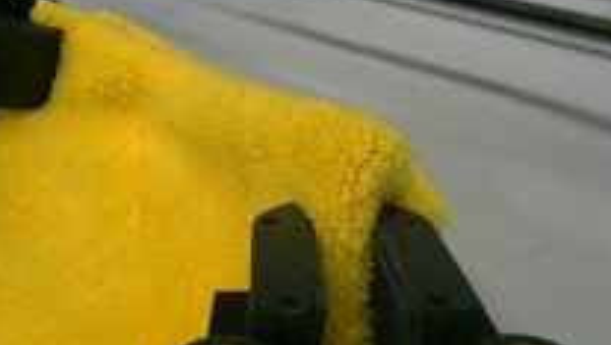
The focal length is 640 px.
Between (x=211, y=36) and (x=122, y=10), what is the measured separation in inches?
1.88

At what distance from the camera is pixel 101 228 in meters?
0.16

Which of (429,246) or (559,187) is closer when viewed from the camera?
(429,246)

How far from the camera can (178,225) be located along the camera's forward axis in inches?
5.49

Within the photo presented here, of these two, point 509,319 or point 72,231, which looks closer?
point 509,319

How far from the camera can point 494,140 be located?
158 millimetres

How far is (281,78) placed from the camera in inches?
7.60

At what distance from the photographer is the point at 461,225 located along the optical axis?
5.80 inches

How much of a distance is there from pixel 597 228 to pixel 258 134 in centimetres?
7.5

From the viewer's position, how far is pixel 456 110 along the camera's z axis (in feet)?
0.55

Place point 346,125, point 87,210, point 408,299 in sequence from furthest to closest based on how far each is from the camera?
1. point 87,210
2. point 346,125
3. point 408,299

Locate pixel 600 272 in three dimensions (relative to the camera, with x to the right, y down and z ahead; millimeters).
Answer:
(60, 21, 131)

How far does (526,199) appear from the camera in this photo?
0.479 ft

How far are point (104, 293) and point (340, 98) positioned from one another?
0.270 feet

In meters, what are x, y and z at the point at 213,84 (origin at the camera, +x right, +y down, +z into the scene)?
(-0.021, -0.020, 0.145)

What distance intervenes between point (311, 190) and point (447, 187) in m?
0.06

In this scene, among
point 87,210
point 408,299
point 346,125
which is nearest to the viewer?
point 408,299

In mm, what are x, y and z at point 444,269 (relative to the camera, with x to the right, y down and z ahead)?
(18, 13, 82)

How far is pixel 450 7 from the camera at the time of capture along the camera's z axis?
189 millimetres

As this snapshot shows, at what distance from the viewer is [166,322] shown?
130mm

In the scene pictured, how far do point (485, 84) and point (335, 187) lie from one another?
0.08m

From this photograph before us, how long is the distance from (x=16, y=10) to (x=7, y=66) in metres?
0.02
